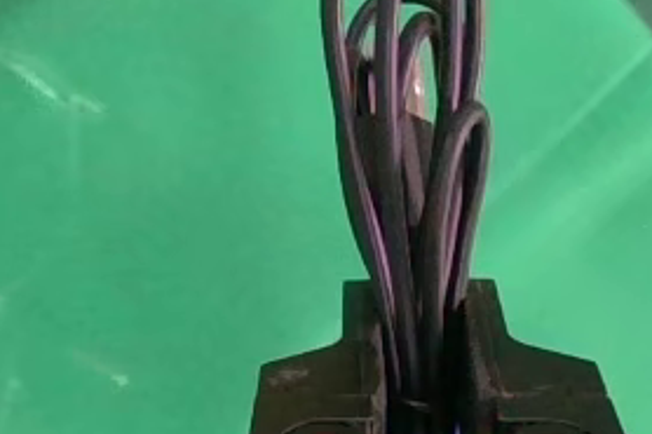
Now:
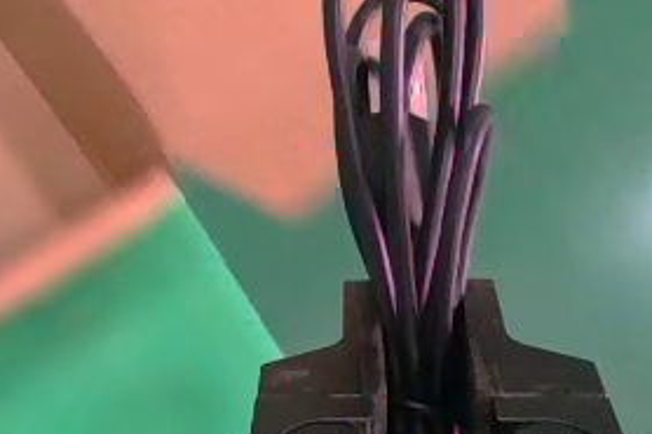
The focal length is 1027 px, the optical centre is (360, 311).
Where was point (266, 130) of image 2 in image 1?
out of view
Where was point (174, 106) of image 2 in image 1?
out of view
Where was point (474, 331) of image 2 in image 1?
on the gripper
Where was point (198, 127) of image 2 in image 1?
out of view
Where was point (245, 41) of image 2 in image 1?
out of view
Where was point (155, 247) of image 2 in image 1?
out of view
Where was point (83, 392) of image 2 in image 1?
out of view
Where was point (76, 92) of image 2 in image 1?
out of view
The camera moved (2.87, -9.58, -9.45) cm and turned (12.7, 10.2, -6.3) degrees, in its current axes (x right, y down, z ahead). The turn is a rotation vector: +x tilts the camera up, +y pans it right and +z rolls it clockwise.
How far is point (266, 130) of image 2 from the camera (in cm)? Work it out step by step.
Same point in image 1: out of view, so can't triangulate
Estimated depth: about 40.2 cm
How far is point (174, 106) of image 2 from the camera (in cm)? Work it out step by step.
Same point in image 1: out of view, so can't triangulate
Estimated depth: about 39.9 cm
